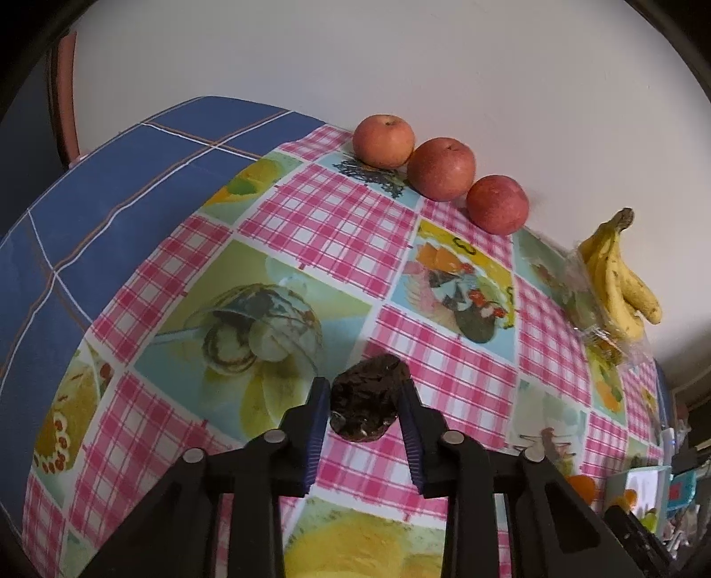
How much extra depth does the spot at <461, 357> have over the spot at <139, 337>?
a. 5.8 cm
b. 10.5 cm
a. 5.8 cm
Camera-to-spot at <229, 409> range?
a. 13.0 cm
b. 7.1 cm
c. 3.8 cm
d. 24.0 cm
a. 13.0 cm
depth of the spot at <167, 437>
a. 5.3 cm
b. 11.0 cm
b. 11.0 cm
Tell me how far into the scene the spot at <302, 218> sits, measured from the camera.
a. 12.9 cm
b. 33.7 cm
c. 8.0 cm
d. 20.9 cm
d. 20.9 cm
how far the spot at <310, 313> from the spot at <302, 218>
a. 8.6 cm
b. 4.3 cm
a. 8.6 cm
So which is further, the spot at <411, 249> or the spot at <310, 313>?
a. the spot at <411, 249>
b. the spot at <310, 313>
a. the spot at <411, 249>
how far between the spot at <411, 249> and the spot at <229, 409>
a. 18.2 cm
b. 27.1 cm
a. 18.2 cm
